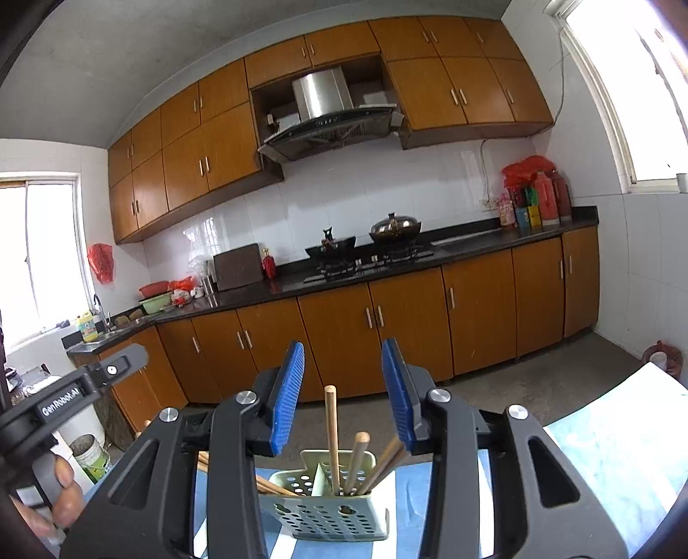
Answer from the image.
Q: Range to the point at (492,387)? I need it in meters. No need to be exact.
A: 1.2
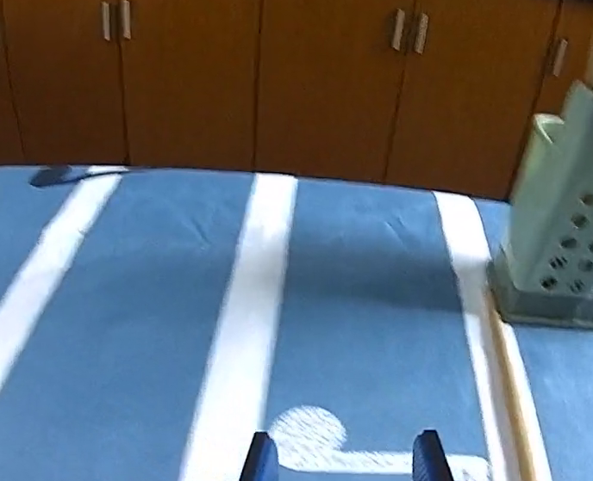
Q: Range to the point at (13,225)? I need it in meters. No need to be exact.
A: 0.3
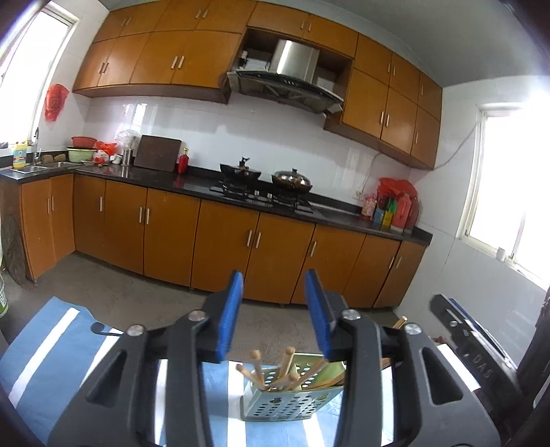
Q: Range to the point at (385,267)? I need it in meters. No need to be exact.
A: 1.6
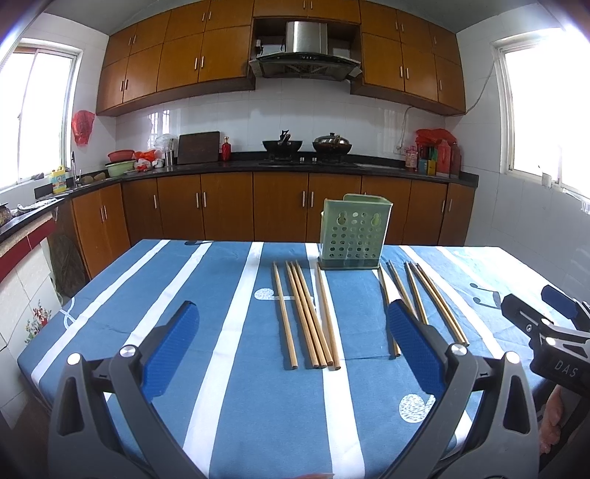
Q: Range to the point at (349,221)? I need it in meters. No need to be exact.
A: 0.4
